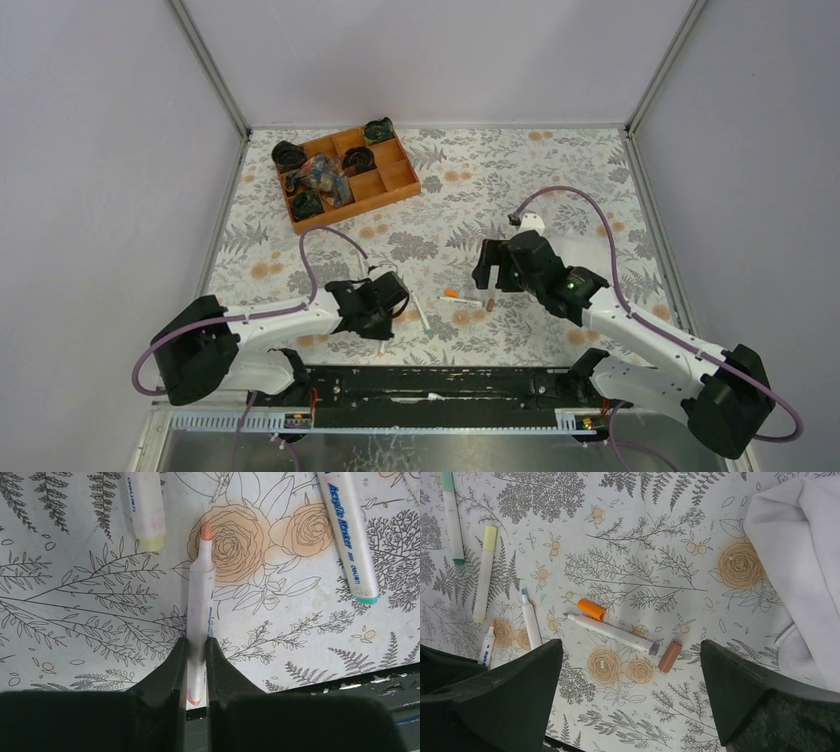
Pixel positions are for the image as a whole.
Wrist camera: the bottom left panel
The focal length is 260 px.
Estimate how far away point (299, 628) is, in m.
0.157
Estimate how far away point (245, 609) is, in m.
0.144
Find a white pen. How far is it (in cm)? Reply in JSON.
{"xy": [199, 601], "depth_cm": 13.2}
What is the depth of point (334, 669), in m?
0.182
